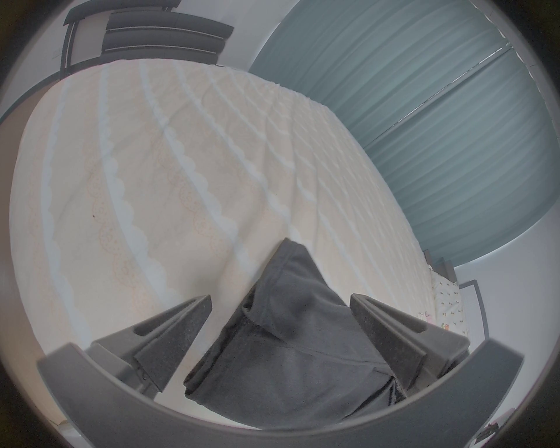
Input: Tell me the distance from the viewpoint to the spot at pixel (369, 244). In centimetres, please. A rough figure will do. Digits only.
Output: 33
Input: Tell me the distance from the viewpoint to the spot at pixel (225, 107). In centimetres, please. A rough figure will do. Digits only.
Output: 23
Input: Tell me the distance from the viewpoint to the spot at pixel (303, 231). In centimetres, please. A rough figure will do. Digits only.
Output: 21
